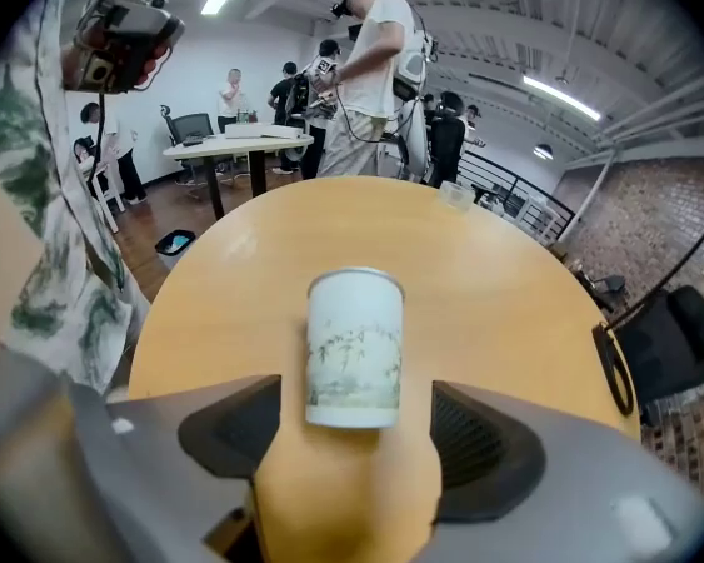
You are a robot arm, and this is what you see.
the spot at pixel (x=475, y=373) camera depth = 15 centimeters
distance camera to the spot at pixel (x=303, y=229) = 28 centimeters
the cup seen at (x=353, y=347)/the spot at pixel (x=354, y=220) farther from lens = the spot at pixel (x=354, y=220)
